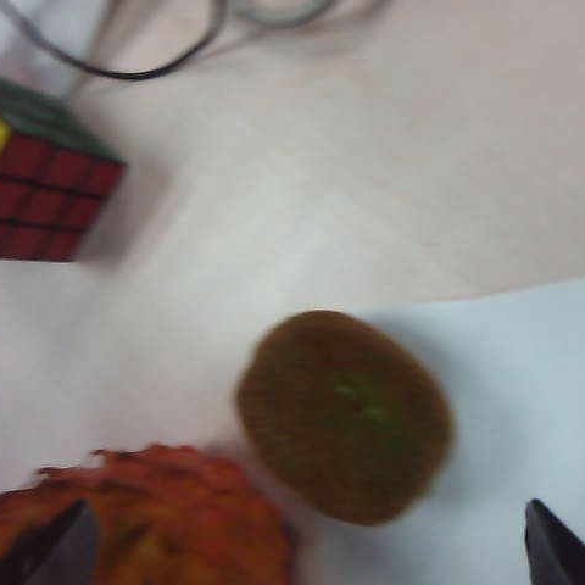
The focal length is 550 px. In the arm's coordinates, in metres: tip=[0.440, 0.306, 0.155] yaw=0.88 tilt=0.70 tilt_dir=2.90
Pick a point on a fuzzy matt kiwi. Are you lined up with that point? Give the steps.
Fuzzy matt kiwi: pixel (346, 414)
Spot straight below the gripper: (412, 438)
Error right in the image ~ -0.019 m
Error up in the image ~ 0.005 m
Image right, in the arm's axes = (cos(yaw), sin(yaw)) = (cos(0.88), sin(0.88)) = (0.637, 0.771)
Image up, in the arm's axes = (-sin(yaw), cos(yaw)) = (-0.771, 0.637)
Move = error right * image right + error up * image up = -0.019 * (0.637, 0.771) + 0.005 * (-0.771, 0.637) = (-0.016, -0.011) m
Goal = tip + move = (0.440, 0.306) + (-0.016, -0.011) = (0.424, 0.295) m
Distance to move = sqrt((-0.016)**2 + (-0.011)**2) = 0.019 m
Lined up (within 0.02 m)? 0.019 < 0.02, so yes
